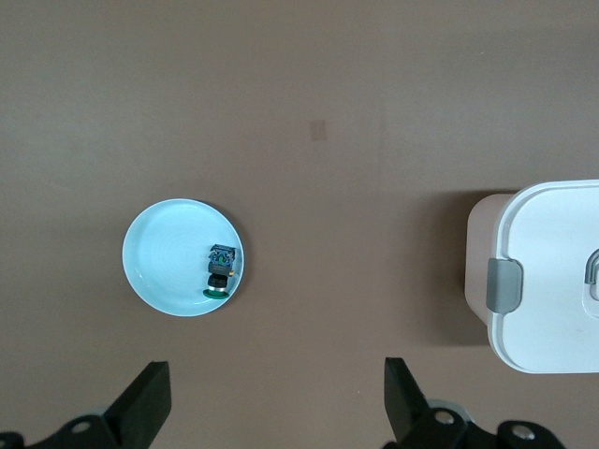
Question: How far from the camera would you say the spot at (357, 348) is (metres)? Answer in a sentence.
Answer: That's 0.597m.

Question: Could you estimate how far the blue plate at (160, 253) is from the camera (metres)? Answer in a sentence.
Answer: I'd say 0.567m.

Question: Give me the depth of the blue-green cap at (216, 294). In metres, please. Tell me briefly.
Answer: Approximately 0.550m.

